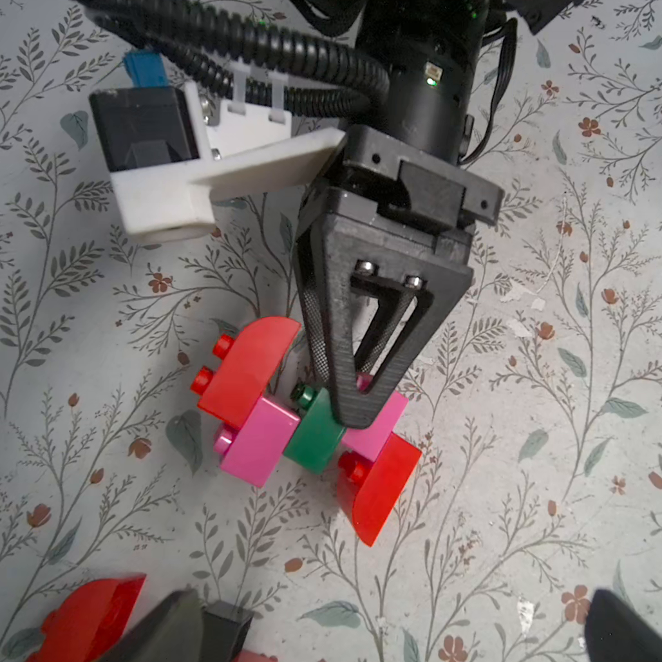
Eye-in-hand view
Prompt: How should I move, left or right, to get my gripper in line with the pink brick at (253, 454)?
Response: Left

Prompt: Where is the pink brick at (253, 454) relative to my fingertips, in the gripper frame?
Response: Left: 5.7 cm, down: 2.7 cm and forward: 8.6 cm

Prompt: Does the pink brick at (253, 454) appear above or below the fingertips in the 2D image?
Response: Above

